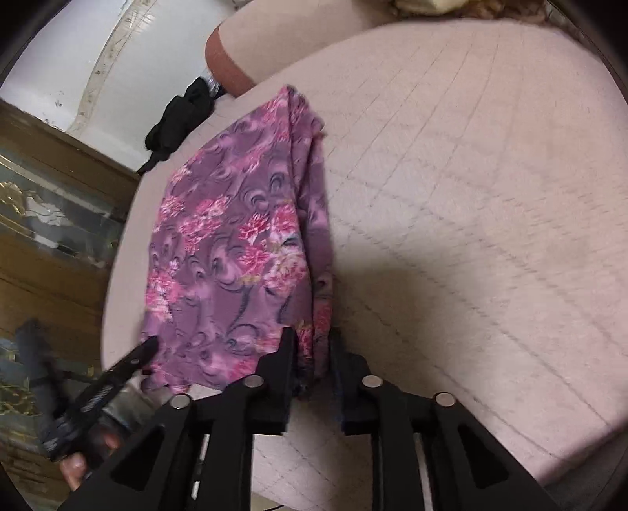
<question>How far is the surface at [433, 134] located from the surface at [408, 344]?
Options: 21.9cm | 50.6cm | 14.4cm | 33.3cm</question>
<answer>14.4cm</answer>
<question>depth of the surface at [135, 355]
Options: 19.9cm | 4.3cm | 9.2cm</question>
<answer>19.9cm</answer>
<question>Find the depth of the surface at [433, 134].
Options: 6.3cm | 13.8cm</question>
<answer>13.8cm</answer>
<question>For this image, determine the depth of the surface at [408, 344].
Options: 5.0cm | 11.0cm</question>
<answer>11.0cm</answer>
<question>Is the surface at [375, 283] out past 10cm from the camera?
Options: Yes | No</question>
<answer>Yes</answer>
